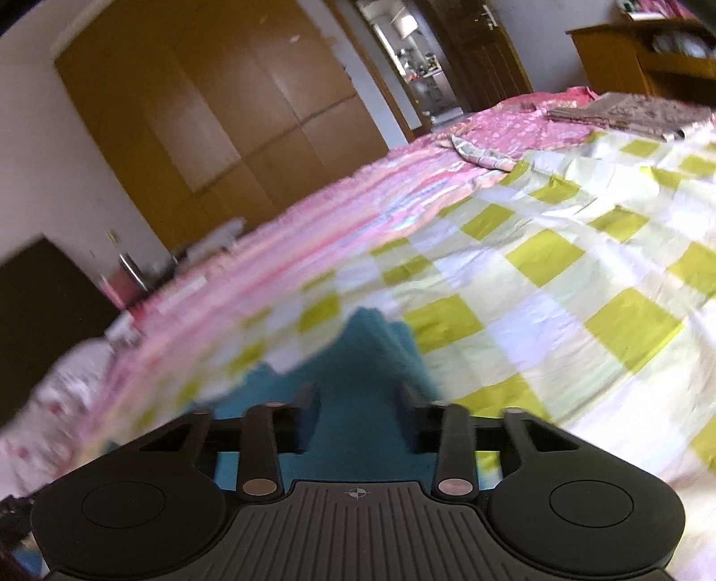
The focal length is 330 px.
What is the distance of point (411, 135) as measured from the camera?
2.450m

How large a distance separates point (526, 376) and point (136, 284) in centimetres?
170.2

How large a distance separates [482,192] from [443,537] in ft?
1.553

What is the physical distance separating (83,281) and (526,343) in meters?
1.655

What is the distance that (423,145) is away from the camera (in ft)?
3.024

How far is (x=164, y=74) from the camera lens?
150.9 cm

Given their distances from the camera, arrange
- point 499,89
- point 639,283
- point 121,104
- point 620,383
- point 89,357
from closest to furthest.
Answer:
point 620,383 < point 639,283 < point 89,357 < point 121,104 < point 499,89

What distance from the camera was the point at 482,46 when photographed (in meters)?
1.768

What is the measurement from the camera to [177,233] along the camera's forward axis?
2082mm

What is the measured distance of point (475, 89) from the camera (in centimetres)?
237.8

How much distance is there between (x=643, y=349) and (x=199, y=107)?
2.355 meters

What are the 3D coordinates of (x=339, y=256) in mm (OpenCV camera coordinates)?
(-30, -83, 521)

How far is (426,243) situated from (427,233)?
0.104ft

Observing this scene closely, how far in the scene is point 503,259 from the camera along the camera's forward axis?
29.0 centimetres

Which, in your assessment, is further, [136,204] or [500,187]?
[136,204]

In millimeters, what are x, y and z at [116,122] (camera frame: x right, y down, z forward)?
(-1681, -1298, 1591)

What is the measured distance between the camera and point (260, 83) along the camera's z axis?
1682 mm

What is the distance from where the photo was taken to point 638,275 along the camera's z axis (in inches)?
7.23

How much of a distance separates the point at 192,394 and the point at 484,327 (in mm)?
378

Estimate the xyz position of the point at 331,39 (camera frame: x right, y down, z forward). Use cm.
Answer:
(-19.1, -192.4, 180.5)

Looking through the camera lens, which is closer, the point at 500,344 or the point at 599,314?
the point at 599,314

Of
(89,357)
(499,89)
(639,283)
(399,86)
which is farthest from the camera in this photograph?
(399,86)

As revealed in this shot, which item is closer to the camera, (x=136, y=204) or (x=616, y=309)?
(x=616, y=309)
